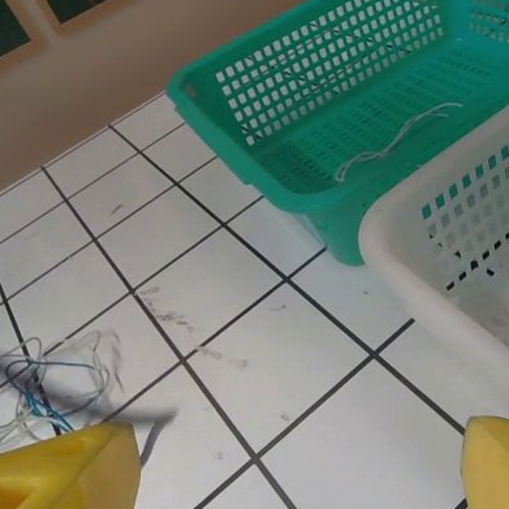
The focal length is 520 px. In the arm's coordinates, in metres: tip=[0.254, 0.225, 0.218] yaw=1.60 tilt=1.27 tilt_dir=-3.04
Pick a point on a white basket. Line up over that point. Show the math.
White basket: at (478, 240)
Spot straight below the gripper: below the image
Error right in the image ≈ 0.081 m
Error up in the image ≈ 0.196 m
Image right, in the arm's axes = (cos(yaw), sin(yaw)) = (cos(1.60), sin(1.60)) = (-0.029, 1.000)
Image up, in the arm's axes = (-sin(yaw), cos(yaw)) = (-1.000, -0.029)
Move = error right × image right + error up × image up = 0.081 × (-0.029, 1.000) + 0.196 × (-1.000, -0.029) = (-0.198, 0.075) m
New position = tip + move = (0.254, 0.225) + (-0.198, 0.075) = (0.056, 0.300) m
Distance to move = √((-0.198)² + 0.075²) = 0.212 m
Already lined up (within 0.02 m)? 0.212 ≥ 0.02, so no
